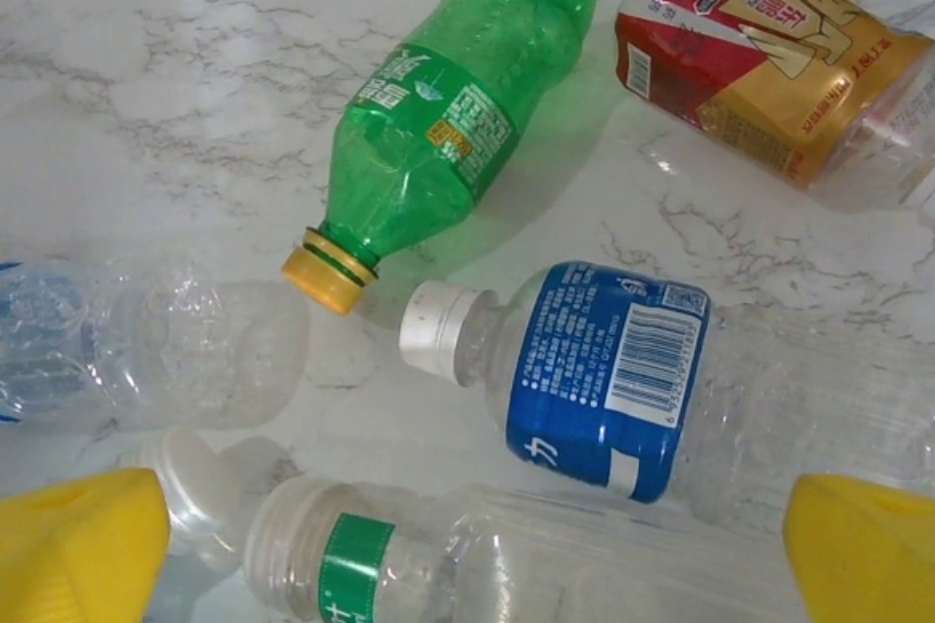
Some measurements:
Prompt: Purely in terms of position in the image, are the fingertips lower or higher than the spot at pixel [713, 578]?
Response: higher

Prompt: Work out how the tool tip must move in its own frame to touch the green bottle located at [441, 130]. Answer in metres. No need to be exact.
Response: left: 0.01 meters, up: 0.02 meters, forward: 0.15 meters

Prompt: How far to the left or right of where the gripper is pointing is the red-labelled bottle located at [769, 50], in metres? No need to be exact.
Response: right: 0.09 meters

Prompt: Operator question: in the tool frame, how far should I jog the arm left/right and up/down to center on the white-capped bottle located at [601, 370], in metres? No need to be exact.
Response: right: 0.03 meters, down: 0.02 meters

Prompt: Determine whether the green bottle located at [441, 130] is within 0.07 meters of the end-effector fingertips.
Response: no

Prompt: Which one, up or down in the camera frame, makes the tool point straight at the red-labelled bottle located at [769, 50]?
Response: up

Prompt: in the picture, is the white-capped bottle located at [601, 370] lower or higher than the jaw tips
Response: higher

